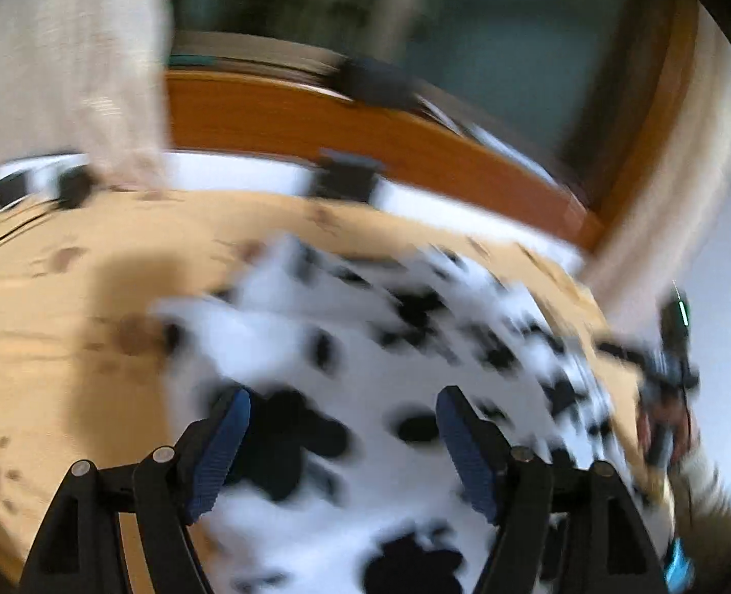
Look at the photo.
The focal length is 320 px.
Of point (199, 162) and point (396, 455), the one sitting further away is point (199, 162).
Along the camera's viewing axis, point (209, 194) is 39.7 cm out.
Point (599, 415) lies at roughly 32.9 cm from the camera.
Point (435, 532) has a depth from the camera of 17.2 cm.
